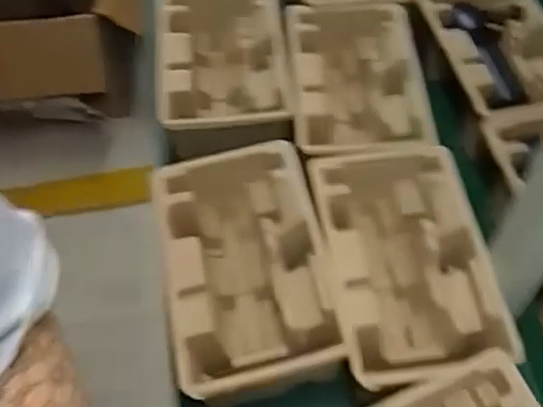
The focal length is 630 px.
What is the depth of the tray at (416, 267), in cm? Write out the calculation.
Endpoints: (392, 148), (437, 373)
True size ≈ 22.9 cm
Size in the image = √((437 - 392)² + (373 - 148)²) = 229 px
Distance = focal length · true size / size in the image = 630 · 22.9 / 229 = 63.0 cm
